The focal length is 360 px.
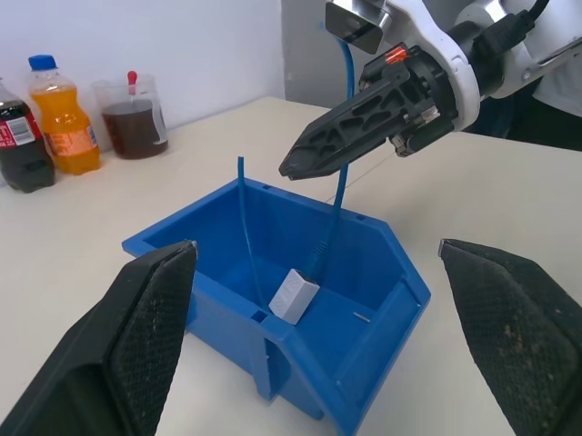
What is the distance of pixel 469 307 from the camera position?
88 mm

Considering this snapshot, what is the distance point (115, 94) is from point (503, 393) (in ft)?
2.062

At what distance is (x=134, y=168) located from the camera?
22.57 inches

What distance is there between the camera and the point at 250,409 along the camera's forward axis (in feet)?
0.741

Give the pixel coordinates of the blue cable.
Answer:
[337, 195]

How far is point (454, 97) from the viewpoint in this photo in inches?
7.55

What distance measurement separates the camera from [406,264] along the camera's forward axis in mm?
237

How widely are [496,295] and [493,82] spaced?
0.575 feet

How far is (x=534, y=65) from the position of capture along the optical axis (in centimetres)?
19.8

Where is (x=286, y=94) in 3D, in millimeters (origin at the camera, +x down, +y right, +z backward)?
(-331, -11, -947)

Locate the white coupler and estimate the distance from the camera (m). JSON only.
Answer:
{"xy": [294, 295], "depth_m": 0.270}

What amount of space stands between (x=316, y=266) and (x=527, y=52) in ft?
0.648

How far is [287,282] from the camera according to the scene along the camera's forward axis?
281 millimetres

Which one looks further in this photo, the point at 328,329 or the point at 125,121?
the point at 125,121

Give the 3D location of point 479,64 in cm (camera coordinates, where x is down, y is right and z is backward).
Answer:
(-8.6, 10.4, -19.6)

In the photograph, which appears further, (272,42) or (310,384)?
(272,42)

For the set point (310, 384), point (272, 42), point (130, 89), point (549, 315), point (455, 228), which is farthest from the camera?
point (272, 42)

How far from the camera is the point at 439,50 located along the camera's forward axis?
0.185 metres

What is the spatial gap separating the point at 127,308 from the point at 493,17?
0.759ft
